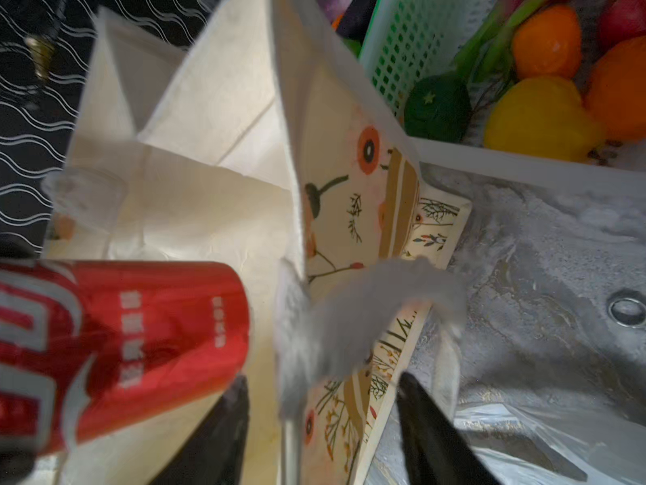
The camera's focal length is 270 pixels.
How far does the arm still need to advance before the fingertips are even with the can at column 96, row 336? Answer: 0.009 m
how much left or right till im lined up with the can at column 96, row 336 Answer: Left: 0.078 m
